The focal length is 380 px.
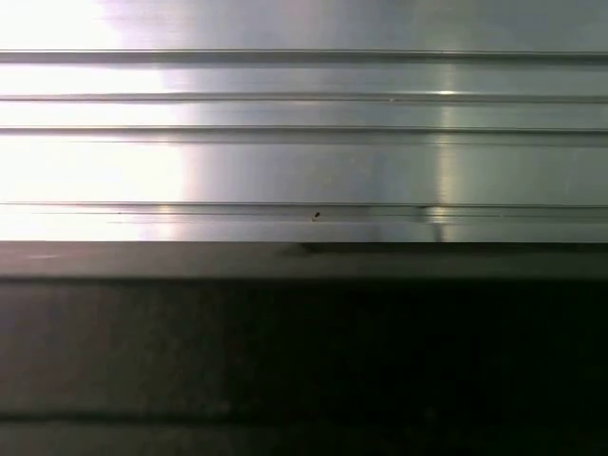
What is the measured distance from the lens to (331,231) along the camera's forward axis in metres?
0.211

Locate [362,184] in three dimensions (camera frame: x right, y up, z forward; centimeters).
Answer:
(3.3, 2.7, 20.8)

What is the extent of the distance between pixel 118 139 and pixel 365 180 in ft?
0.440

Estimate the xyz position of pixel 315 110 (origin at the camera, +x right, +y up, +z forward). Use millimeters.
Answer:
(7, 64, 197)

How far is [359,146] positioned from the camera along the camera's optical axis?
0.204m

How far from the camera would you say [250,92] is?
19.6 centimetres

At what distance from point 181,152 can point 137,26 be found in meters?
0.067

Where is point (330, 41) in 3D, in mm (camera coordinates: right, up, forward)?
(14, 99, 193)

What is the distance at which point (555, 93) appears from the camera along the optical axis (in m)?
0.195

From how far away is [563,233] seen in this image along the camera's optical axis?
0.208 m

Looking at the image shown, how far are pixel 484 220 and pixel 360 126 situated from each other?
0.087 meters

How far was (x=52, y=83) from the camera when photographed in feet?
0.632

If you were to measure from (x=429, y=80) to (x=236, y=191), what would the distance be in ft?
0.388

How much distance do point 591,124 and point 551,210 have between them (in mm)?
48

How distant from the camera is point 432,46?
19.3 cm

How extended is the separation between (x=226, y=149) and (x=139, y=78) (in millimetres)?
57

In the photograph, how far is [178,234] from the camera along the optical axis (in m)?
0.211

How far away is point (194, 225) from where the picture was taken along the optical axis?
21.1cm
